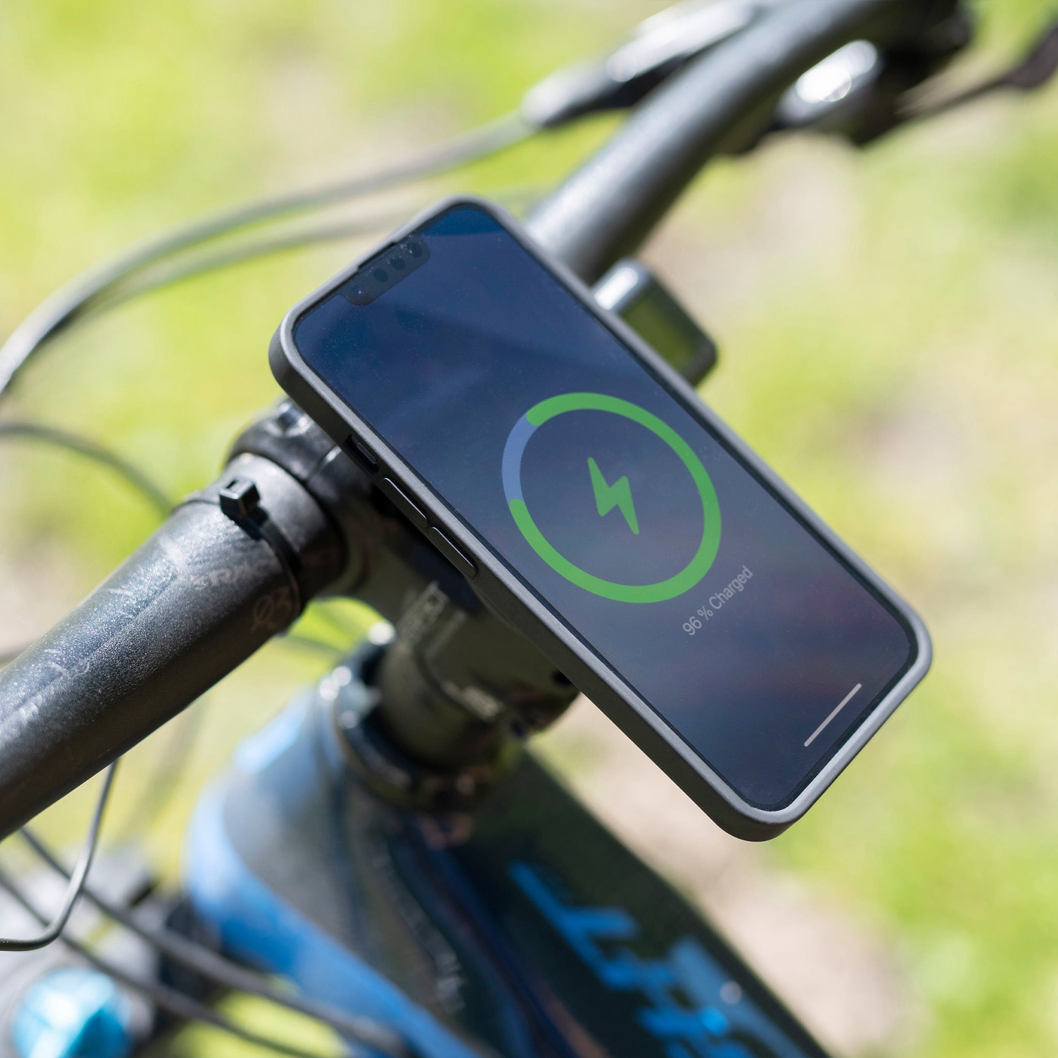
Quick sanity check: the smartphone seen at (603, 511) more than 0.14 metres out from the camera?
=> yes
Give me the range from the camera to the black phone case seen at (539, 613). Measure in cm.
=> Roughly 32.5 centimetres.
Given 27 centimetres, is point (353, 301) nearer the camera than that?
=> no
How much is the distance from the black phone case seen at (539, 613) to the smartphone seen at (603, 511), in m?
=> It comes to 0.030 metres.
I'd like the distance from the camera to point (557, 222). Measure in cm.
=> About 39.8 centimetres from the camera.
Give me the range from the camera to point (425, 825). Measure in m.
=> Roughly 0.424 metres from the viewpoint.
